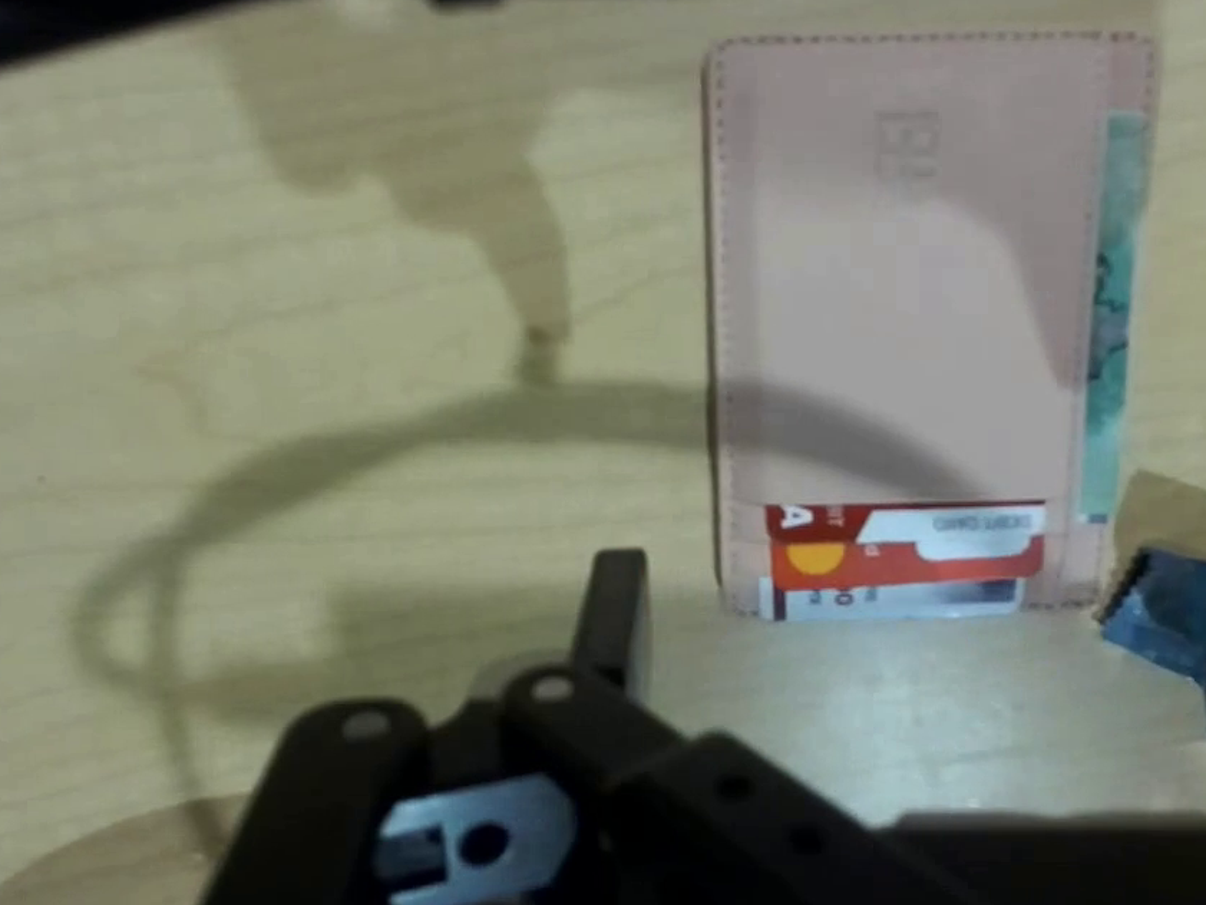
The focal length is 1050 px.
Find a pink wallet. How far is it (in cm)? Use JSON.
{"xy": [911, 175], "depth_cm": 18.5}
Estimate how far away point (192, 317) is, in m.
0.196
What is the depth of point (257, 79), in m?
0.183
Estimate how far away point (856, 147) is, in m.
0.184
